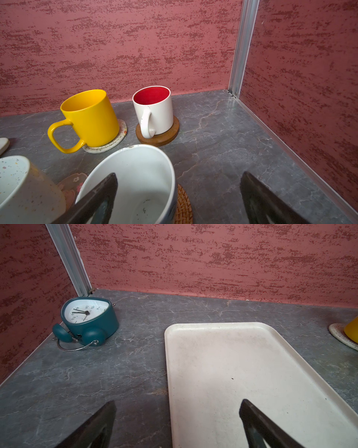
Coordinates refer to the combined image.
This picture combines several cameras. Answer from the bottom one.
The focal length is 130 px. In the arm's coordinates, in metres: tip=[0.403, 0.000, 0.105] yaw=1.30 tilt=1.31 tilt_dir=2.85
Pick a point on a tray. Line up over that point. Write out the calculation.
Tray: at (213, 326)
Going straight down, the gripper lands at: (171, 437)
Gap right in the picture ≈ 0.095 m
Gap up in the picture ≈ 0.204 m
Picture right, in the arm's axes = (cos(yaw), sin(yaw)) = (cos(1.30), sin(1.30)) = (0.267, 0.964)
Picture up, in the arm's axes = (-sin(yaw), cos(yaw)) = (-0.964, 0.267)
Move = gap right × picture right + gap up × picture up = 0.095 × (0.267, 0.964) + 0.204 × (-0.964, 0.267) = (-0.171, 0.146) m
New position = tip + move = (0.403, 0.000) + (-0.171, 0.146) = (0.232, 0.146) m
Distance to move = √((-0.171)² + 0.146²) = 0.225 m
Lined up before the move (within 0.02 m)? 0.225 ≥ 0.02, so no
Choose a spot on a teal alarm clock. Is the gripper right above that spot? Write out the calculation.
Teal alarm clock: at (85, 315)
Going straight down, the gripper lands at: (171, 437)
Gap right in the picture ≈ -0.164 m
Gap up in the picture ≈ 0.159 m
Picture right, in the arm's axes = (cos(yaw), sin(yaw)) = (cos(1.30), sin(1.30)) = (0.267, 0.964)
Picture up, in the arm's axes = (-sin(yaw), cos(yaw)) = (-0.964, 0.267)
Move = gap right × picture right + gap up × picture up = -0.164 × (0.267, 0.964) + 0.159 × (-0.964, 0.267) = (-0.197, -0.116) m
New position = tip + move = (0.403, 0.000) + (-0.197, -0.116) = (0.206, -0.116) m
Distance to move = √((-0.197)² + (-0.116)²) = 0.229 m
Lined up (within 0.02 m)? 0.229 ≥ 0.02, so no
